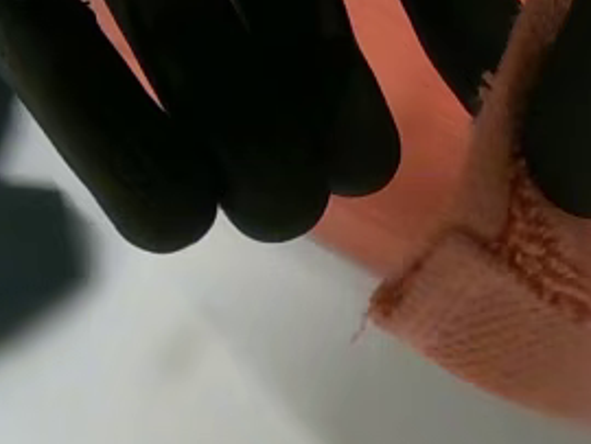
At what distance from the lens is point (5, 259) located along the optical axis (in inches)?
12.05

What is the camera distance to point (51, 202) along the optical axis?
12.44 inches

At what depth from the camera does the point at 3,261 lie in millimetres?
306

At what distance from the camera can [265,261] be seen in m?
0.28

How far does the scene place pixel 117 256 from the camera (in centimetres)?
31.0

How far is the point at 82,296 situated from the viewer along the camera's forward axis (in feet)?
1.02

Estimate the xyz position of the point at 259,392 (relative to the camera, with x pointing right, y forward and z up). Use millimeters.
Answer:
(-11, 264, -52)

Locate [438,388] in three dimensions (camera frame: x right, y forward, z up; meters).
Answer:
(0.040, 0.238, -0.047)

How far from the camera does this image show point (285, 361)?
0.26 meters

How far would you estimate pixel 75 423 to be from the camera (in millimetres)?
291

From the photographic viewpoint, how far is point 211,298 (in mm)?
285

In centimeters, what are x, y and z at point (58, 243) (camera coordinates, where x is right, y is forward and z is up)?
(-8.3, 31.2, -0.8)
